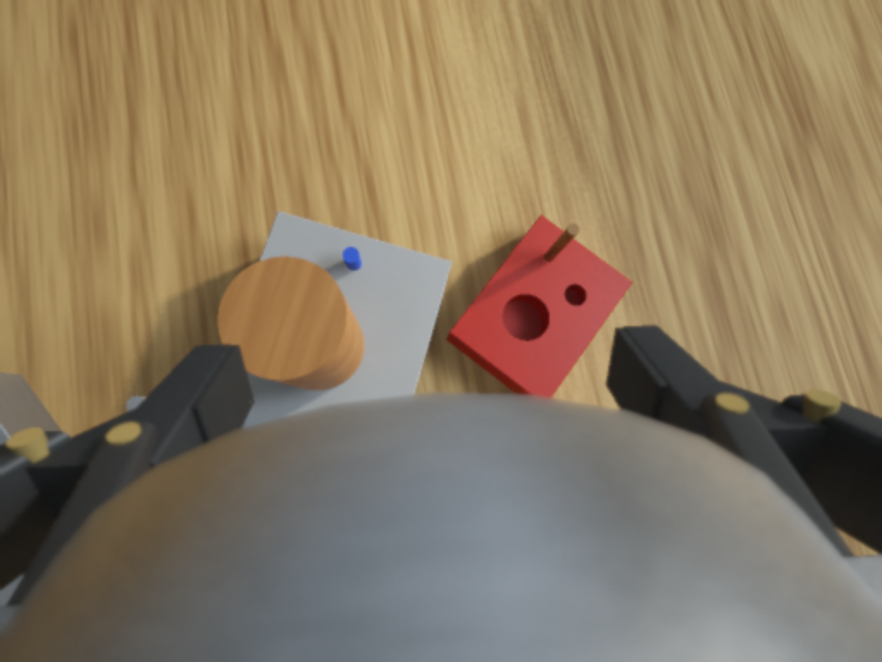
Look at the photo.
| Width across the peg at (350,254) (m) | 0.007 metres |
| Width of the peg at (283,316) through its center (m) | 0.037 metres |
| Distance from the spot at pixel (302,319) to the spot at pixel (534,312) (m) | 0.131 metres |
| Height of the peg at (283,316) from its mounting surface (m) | 0.060 metres |
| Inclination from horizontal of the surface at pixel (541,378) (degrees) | 0 deg |
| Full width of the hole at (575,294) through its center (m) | 0.011 metres |
